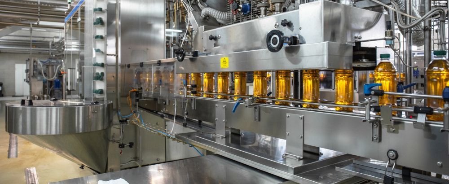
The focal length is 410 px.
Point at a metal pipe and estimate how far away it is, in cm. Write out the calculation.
Pixel: (413, 95)
Endpoints: (383, 93), (442, 97)
Size in pixels = sqrt((442 - 383)**2 + (97 - 93)**2) = 59 px
Actual size ~ 20.6 cm
Distance = focal length * actual size / size in pixels = 410 * 20.6 / 59 = 143.2 cm
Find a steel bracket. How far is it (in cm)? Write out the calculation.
Pixel: (294, 137)
Endpoints: (294, 159), (295, 114)
Size in pixels = sqrt((295 - 294)**2 + (159 - 114)**2) = 45 px
Actual size ~ 19.6 cm
Distance = focal length * actual size / size in pixels = 410 * 19.6 / 45 = 178.6 cm
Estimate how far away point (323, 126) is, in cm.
169.9
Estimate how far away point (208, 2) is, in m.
2.780
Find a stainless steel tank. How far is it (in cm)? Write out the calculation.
Pixel: (65, 128)
Endpoints: (6, 112), (108, 140)
Size in pixels = sqrt((108 - 6)**2 + (140 - 112)**2) = 106 px
Actual size ~ 80.8 cm
Distance = focal length * actual size / size in pixels = 410 * 80.8 / 106 = 312.5 cm
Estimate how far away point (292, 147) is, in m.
1.830
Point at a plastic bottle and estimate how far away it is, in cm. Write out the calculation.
Pixel: (386, 80)
Endpoints: (383, 54), (393, 114)
Size in pixels = sqrt((393 - 383)**2 + (114 - 54)**2) = 61 px
Actual size ~ 24.1 cm
Distance = focal length * actual size / size in pixels = 410 * 24.1 / 61 = 162.0 cm
